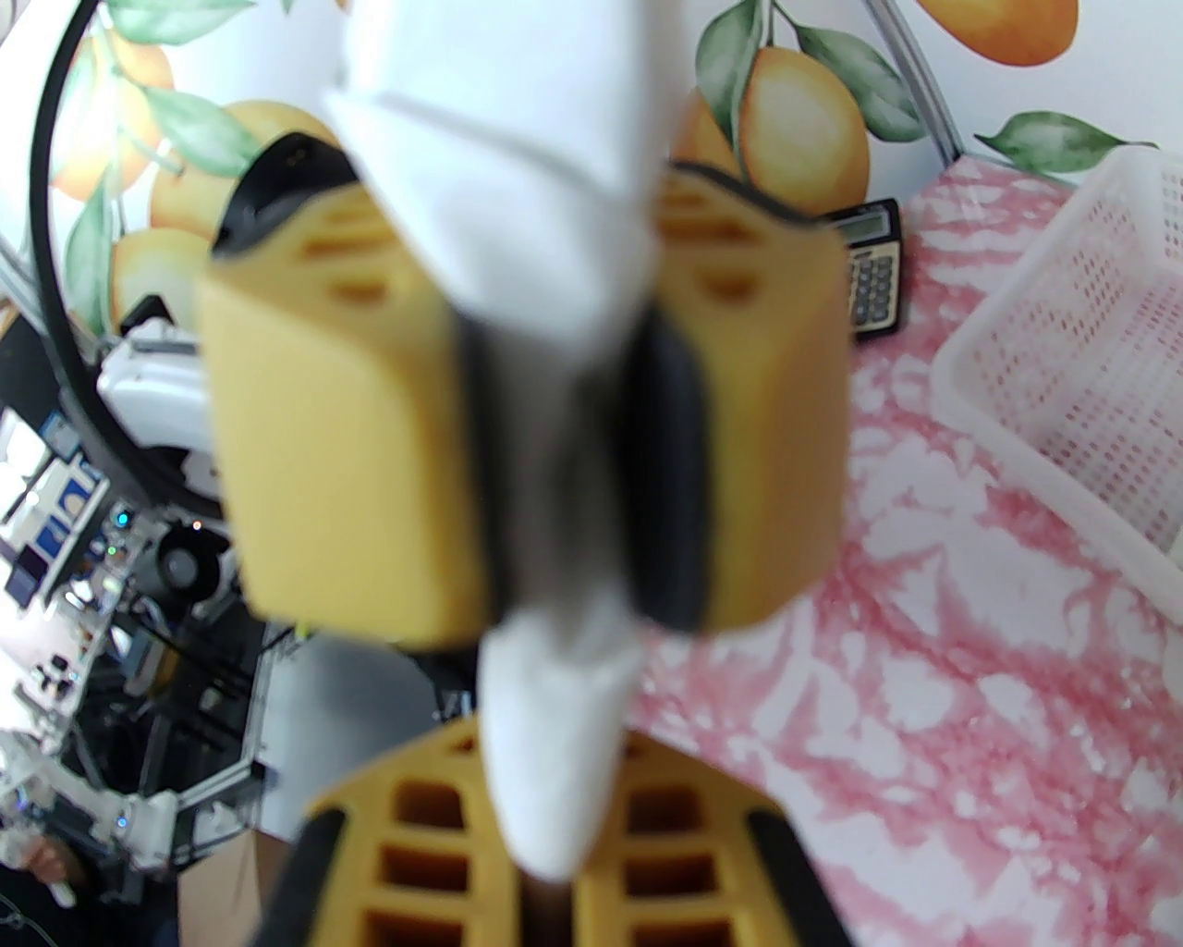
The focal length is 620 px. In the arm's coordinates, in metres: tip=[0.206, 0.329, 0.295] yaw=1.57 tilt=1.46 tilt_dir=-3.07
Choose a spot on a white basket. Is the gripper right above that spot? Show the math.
White basket: pixel (1061, 373)
Where the gripper would land: (880, 888)
Offset right in the picture ~ 0.264 m
Offset up in the picture ~ 0.246 m
Picture right, in the arm's axes = (cos(yaw), sin(yaw)) = (cos(1.57), sin(1.57)) = (0.001, 1.000)
Picture up, in the arm's axes = (-sin(yaw), cos(yaw)) = (-1.000, 0.001)
Move = offset right * picture right + offset up * picture up = 0.264 * (0.001, 1.000) + 0.246 * (-1.000, 0.001) = (-0.246, 0.264) m
Target = tip + move = (0.206, 0.329) + (-0.246, 0.264) = (-0.040, 0.593) m
Length of the move = sqrt((-0.246)**2 + 0.264**2) = 0.361 m
Lined up (within 0.02 m)? 0.361 >= 0.02, so no
